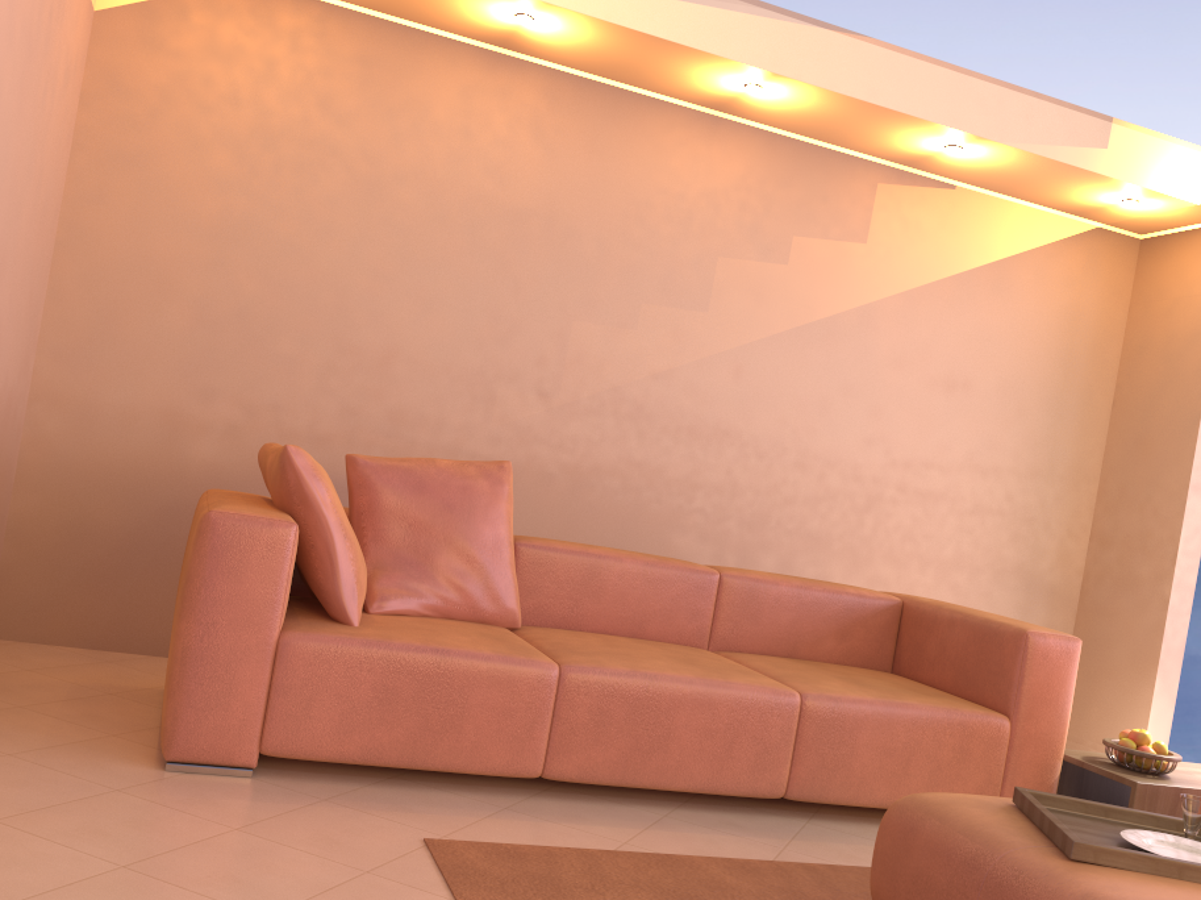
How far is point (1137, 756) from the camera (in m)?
3.743
